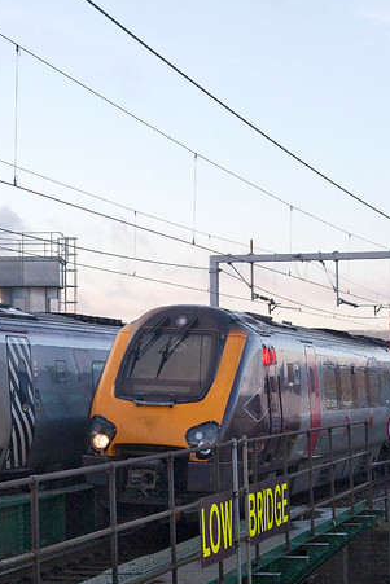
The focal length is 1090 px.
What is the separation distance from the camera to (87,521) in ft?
46.0

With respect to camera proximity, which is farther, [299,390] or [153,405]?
[299,390]

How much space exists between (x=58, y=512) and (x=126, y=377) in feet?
6.69

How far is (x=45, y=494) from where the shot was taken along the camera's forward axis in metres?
12.7

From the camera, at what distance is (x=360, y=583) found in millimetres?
16125

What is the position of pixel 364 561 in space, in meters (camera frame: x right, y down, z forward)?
(2.55, 4.05, 16.15)

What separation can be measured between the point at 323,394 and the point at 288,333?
5.63 feet

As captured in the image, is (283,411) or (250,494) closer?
(250,494)

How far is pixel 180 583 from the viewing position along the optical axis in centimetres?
915

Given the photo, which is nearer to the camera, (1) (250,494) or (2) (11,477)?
(1) (250,494)

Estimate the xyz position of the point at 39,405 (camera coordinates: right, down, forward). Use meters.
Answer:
(-2.24, 1.65, 15.72)

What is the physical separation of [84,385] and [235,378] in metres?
4.04

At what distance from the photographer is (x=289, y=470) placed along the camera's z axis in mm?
15917

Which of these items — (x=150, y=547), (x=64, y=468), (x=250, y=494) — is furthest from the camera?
(x=64, y=468)

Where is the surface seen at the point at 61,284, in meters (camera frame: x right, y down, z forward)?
(-4.73, -0.26, 38.99)

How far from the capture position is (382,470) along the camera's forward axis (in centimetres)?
2374

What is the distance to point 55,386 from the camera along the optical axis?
1629 cm

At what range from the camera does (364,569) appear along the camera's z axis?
16.1 meters

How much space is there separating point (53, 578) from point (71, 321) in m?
7.53

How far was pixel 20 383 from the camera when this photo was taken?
15.3 metres

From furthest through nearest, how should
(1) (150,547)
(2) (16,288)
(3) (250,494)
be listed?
(2) (16,288) → (1) (150,547) → (3) (250,494)

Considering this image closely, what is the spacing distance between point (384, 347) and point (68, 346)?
9883mm

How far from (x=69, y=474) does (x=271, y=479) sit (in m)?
4.45
